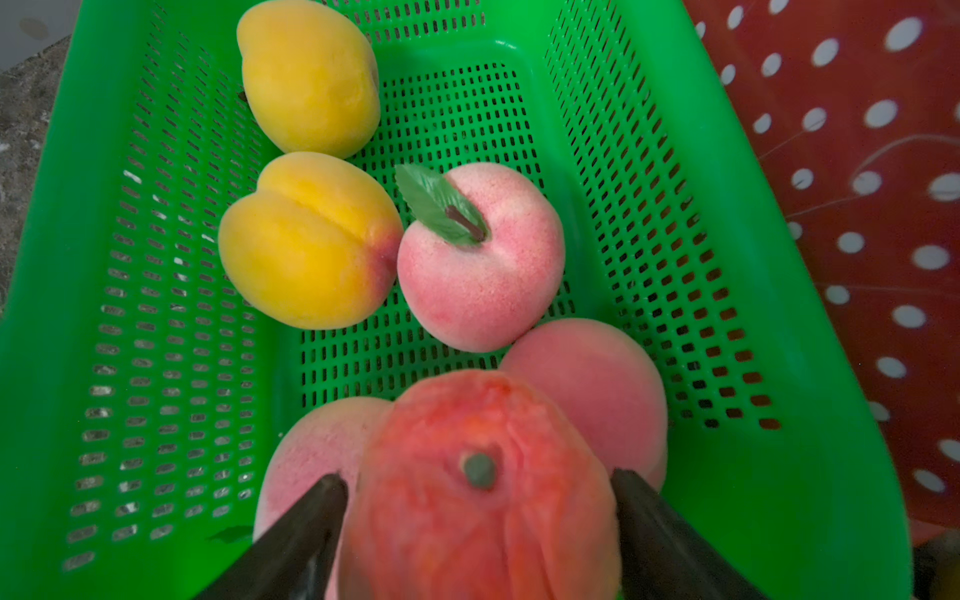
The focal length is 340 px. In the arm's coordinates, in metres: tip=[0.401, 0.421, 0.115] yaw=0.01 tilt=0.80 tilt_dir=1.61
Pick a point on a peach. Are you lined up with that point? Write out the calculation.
Peach: pixel (578, 359)
Where the gripper would land if it went straight down: (480, 489)
Offset right in the image ≈ 0.035 m
Offset up in the image ≈ 0.039 m
Image right, in the arm's axes = (cos(yaw), sin(yaw)) = (cos(0.01), sin(0.01)) = (1.000, 0.010)
Image up, in the arm's axes = (-sin(yaw), cos(yaw)) = (-0.010, 1.000)
Move = offset right × image right + offset up × image up = 0.035 × (1.000, 0.010) + 0.039 × (-0.010, 1.000) = (0.035, 0.039) m
New position = tip + move = (0.401, 0.421) + (0.035, 0.039) = (0.436, 0.460) m
Length of the move = √(0.035² + 0.039²) = 0.052 m
Lined up (within 0.02 m)? 0.052 ≥ 0.02, so no
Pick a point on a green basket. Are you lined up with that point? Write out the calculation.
Green basket: pixel (158, 386)
Where the gripper would land if it went straight down: (480, 489)
Offset right in the image ≈ -0.136 m
Offset up in the image ≈ 0.028 m
Image right, in the arm's axes = (cos(yaw), sin(yaw)) = (cos(0.01), sin(0.01)) = (1.000, 0.010)
Image up, in the arm's axes = (-sin(yaw), cos(yaw)) = (-0.010, 1.000)
Move = offset right × image right + offset up × image up = -0.136 × (1.000, 0.010) + 0.028 × (-0.010, 1.000) = (-0.136, 0.027) m
New position = tip + move = (0.401, 0.421) + (-0.136, 0.027) = (0.265, 0.448) m
Length of the move = √((-0.136)² + 0.027²) = 0.139 m
Lined up (within 0.02 m)? 0.139 ≥ 0.02, so no
